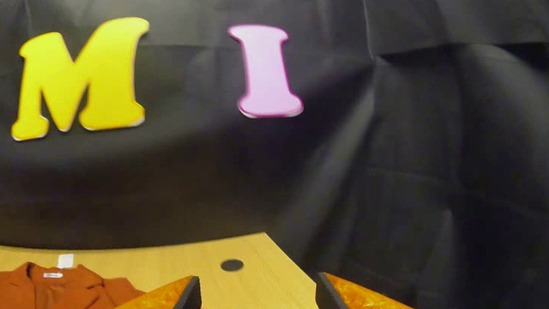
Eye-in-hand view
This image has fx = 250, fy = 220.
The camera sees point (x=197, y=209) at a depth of 579 mm.
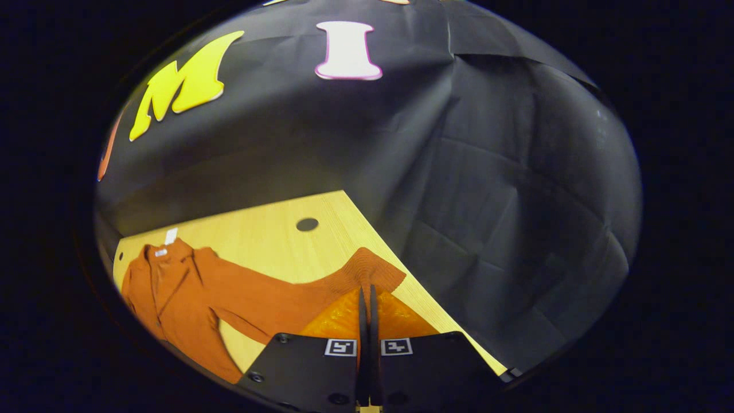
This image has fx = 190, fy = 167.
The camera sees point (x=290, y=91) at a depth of 312 mm.
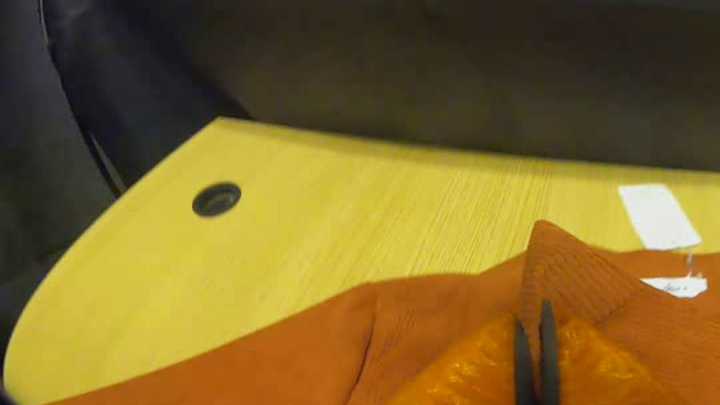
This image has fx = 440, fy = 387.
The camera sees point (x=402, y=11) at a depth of 291 mm.
